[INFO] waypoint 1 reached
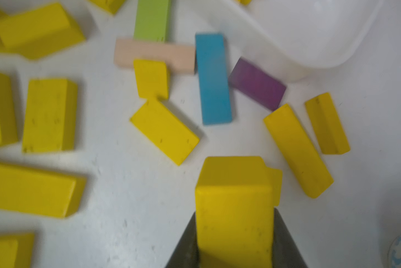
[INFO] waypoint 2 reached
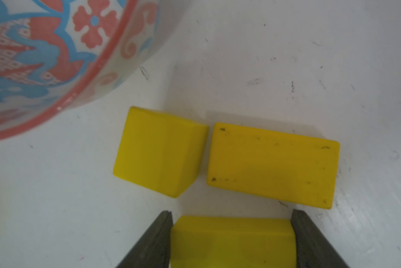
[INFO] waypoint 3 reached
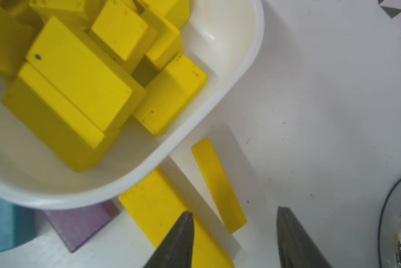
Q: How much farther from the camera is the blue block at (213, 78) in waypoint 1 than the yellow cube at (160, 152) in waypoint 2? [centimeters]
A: 11.8 cm
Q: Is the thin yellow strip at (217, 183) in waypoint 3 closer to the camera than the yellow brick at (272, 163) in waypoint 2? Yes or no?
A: no
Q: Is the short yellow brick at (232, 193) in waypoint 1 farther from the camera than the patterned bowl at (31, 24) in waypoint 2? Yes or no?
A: no
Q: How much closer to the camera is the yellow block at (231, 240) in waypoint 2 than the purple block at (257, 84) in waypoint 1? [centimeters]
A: 12.3 cm
